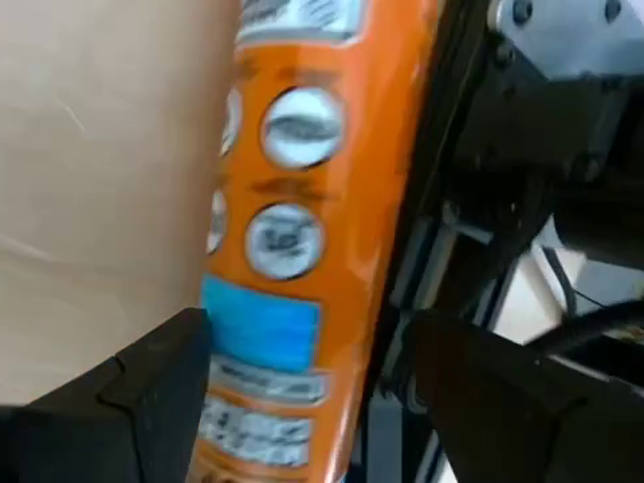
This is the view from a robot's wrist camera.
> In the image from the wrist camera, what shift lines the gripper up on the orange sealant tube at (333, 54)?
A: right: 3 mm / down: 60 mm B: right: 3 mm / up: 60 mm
B
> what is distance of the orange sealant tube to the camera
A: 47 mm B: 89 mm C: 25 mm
B
